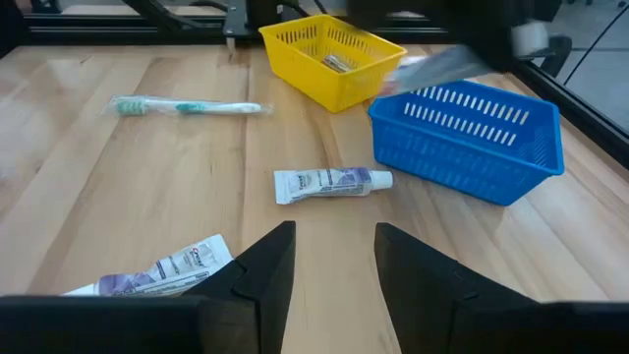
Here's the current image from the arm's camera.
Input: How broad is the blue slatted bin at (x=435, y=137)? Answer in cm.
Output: 14.8 cm
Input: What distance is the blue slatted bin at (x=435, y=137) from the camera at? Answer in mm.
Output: 257 mm
